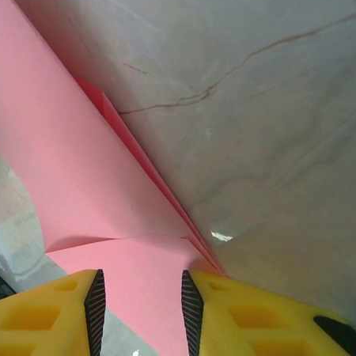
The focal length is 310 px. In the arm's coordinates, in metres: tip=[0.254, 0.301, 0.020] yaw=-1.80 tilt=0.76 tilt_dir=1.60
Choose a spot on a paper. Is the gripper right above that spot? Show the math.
Paper: at (31, 135)
Spot straight below the gripper: (165, 262)
Gap right in the image: about -0.067 m
Gap up in the image: about 0.022 m
Image right, in the arm's axes = (cos(yaw), sin(yaw)) = (cos(-1.80), sin(-1.80)) = (-0.227, -0.974)
Image up, in the arm's axes = (-sin(yaw), cos(yaw)) = (0.974, -0.227)
Move = gap right * image right + gap up * image up = -0.067 * (-0.227, -0.974) + 0.022 * (0.974, -0.227) = (0.037, 0.060) m
Goal = tip + move = (0.254, 0.301) + (0.037, 0.060) = (0.291, 0.361) m
Distance to move = sqrt(0.037^2 + 0.060^2) = 0.070 m
Lined up (within 0.02 m)? 0.070 >= 0.02, so no
